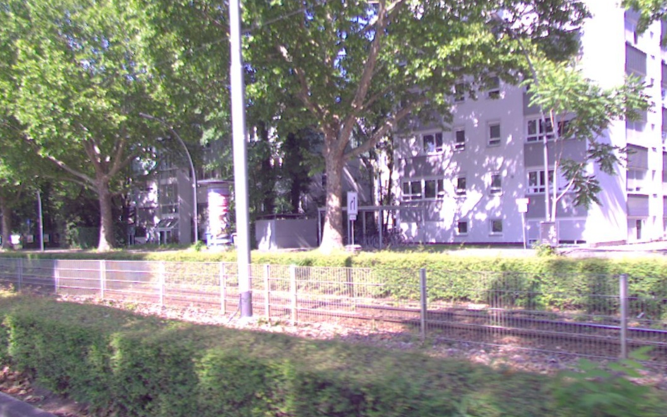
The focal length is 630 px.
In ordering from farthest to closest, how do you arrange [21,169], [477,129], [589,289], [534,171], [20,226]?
1. [20,226]
2. [21,169]
3. [477,129]
4. [534,171]
5. [589,289]

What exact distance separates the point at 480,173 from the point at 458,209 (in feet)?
8.70

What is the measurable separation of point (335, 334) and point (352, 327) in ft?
2.12

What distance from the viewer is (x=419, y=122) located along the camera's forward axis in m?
33.3

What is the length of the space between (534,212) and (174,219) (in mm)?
36890

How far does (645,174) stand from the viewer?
38121 millimetres

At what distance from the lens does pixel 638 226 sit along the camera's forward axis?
123 feet

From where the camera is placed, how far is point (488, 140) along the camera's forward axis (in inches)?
1476

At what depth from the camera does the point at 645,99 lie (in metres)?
22.4

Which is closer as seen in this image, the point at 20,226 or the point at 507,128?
the point at 507,128

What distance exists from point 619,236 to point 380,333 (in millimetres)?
30082

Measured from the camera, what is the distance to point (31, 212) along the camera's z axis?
7360 centimetres

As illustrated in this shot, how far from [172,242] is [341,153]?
3146cm

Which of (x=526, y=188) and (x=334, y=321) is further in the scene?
(x=526, y=188)

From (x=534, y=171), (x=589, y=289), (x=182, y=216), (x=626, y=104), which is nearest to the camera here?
(x=589, y=289)

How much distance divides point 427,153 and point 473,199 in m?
7.77

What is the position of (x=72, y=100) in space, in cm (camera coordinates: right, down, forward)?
(-1806, -725, 4646)

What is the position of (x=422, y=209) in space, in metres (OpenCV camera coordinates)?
(5.25, 0.05, 36.60)

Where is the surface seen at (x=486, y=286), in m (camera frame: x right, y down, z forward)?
(2.64, 1.31, 10.63)

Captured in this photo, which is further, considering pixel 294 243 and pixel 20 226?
pixel 20 226

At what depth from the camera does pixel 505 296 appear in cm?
1049

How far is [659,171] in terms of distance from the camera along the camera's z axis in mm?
39651

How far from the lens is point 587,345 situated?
711 centimetres
